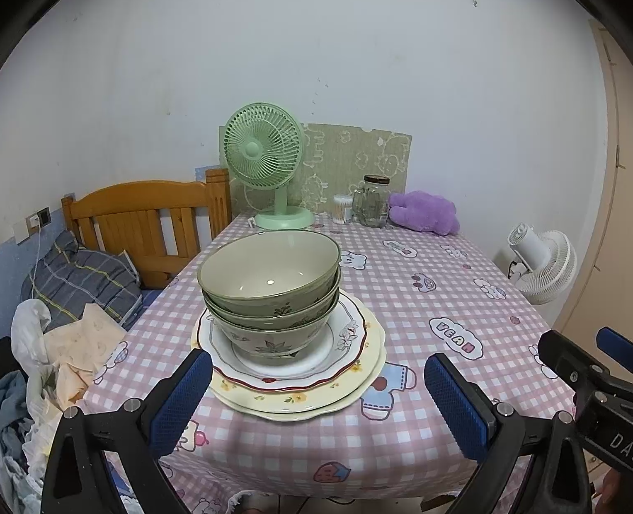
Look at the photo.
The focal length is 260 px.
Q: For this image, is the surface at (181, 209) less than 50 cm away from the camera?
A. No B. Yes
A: A
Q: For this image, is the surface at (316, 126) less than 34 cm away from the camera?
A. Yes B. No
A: B
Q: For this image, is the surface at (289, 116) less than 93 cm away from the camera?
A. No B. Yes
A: B
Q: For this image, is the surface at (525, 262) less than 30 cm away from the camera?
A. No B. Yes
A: A
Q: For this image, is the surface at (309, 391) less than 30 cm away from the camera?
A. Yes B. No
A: A
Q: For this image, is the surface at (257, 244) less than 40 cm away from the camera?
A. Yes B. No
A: A
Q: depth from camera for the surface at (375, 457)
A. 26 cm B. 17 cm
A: B
